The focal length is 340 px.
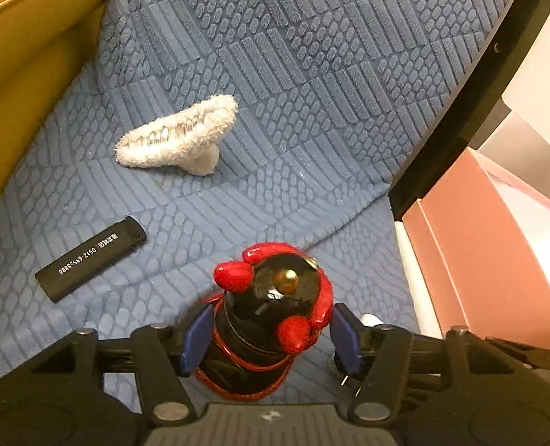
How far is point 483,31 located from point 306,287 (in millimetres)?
325

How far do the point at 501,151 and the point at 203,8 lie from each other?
2.678 feet

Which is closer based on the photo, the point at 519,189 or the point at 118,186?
the point at 118,186

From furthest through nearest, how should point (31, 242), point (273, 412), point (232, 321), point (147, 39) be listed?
1. point (147, 39)
2. point (31, 242)
3. point (232, 321)
4. point (273, 412)

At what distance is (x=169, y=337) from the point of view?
0.103m

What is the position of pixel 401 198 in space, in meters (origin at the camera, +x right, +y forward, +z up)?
(0.156, 0.396, 0.031)

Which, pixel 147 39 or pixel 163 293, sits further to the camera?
pixel 147 39

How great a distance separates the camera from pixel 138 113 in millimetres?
279

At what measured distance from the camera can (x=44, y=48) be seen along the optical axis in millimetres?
190

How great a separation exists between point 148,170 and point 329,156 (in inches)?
7.43

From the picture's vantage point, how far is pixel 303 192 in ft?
1.133

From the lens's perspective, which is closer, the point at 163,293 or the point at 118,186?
the point at 163,293

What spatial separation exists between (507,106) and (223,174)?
319mm

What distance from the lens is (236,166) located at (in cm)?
32.6

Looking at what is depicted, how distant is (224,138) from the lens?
0.321m

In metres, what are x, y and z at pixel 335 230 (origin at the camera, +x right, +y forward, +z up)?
(0.057, 0.316, -0.006)

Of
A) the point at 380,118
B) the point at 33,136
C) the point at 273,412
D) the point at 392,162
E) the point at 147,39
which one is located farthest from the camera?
the point at 392,162

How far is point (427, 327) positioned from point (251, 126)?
0.872 ft

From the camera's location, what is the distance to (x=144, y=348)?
0.086 metres

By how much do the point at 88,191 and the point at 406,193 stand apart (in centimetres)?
34.3

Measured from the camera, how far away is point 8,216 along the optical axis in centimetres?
18.7

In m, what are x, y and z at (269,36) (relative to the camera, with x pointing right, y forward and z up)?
(-0.005, 0.278, 0.172)

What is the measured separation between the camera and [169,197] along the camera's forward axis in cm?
27.2
